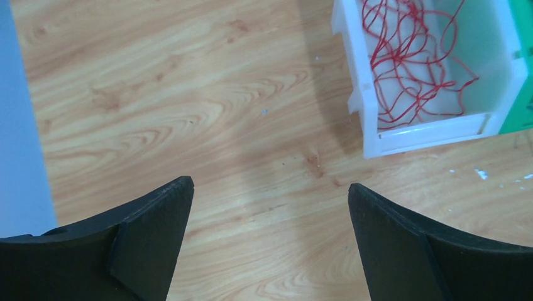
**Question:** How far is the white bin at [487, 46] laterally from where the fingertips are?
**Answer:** Right by 0.176 m

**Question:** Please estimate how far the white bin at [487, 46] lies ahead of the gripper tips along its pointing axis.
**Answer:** Approx. 0.130 m

